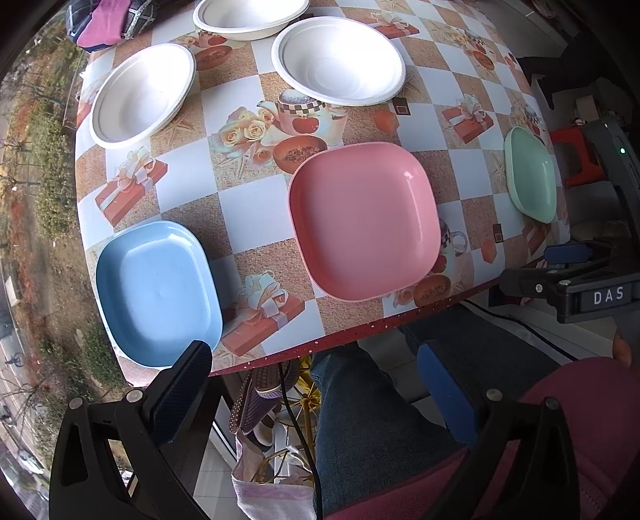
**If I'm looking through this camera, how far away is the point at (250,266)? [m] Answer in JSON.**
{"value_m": 0.233}

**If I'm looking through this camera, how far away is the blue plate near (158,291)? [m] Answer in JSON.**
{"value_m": 0.217}

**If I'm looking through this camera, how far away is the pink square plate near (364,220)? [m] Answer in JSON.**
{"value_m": 0.234}

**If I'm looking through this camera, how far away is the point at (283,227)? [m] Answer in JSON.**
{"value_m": 0.233}

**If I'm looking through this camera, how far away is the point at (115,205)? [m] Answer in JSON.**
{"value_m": 0.198}

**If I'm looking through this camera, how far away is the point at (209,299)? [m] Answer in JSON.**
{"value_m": 0.219}

